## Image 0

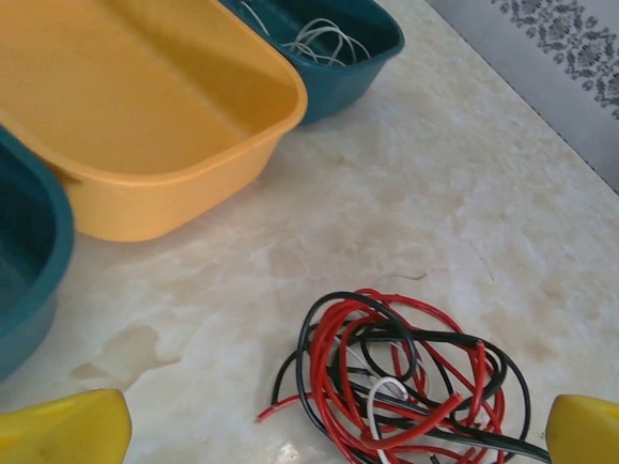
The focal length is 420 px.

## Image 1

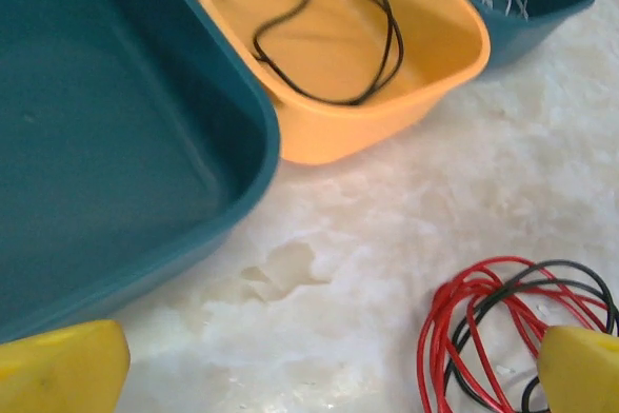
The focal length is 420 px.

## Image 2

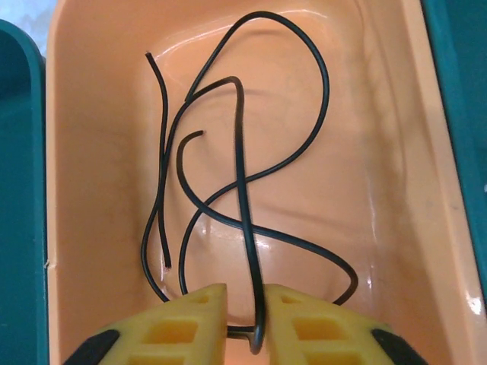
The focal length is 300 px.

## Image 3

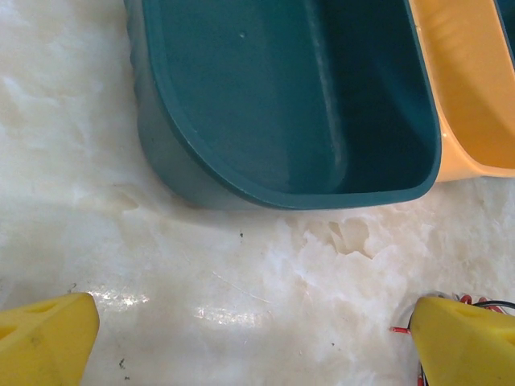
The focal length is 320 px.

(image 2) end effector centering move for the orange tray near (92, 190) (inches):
left 3 / up 0
